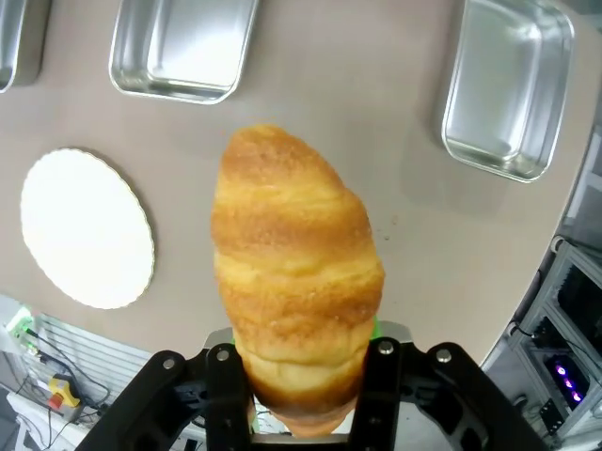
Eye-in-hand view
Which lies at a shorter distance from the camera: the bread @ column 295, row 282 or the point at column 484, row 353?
the bread @ column 295, row 282
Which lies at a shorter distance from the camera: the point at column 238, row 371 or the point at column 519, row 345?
the point at column 238, row 371
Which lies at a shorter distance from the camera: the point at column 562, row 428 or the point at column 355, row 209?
the point at column 355, row 209
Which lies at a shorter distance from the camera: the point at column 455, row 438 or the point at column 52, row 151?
the point at column 455, row 438
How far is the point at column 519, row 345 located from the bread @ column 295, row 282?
around 67.0 in
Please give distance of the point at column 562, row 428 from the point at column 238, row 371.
around 56.9 in
